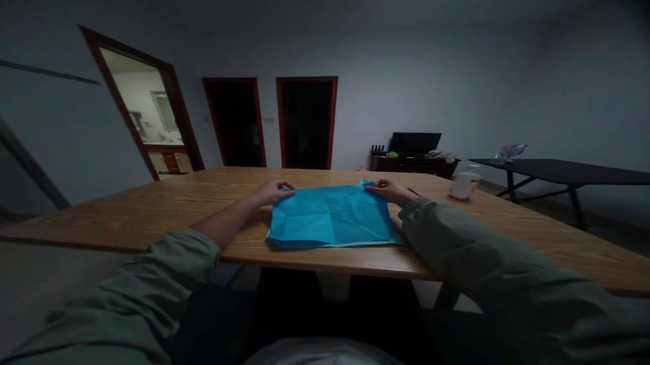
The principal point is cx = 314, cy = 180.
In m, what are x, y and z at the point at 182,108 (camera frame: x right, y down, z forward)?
(-1.650, -1.189, 1.982)

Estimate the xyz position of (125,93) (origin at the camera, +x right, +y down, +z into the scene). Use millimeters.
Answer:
(-2623, -1603, 2190)

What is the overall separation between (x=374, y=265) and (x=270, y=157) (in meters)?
2.712

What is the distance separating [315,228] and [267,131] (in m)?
2.606

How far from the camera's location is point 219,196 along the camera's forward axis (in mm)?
556

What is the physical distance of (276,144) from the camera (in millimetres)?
2597

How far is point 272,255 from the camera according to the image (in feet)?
0.957

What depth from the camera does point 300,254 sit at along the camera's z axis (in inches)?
11.45

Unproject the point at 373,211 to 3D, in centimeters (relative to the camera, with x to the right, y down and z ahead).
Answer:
(13.9, 9.7, 37.3)

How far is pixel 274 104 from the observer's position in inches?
92.42

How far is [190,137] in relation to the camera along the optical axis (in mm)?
2185

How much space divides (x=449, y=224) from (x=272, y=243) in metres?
0.319

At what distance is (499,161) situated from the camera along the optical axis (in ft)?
4.576

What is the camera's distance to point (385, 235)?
0.331 meters

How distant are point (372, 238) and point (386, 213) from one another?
3.36 inches

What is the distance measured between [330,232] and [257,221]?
0.620 feet

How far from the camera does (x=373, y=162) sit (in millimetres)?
2410
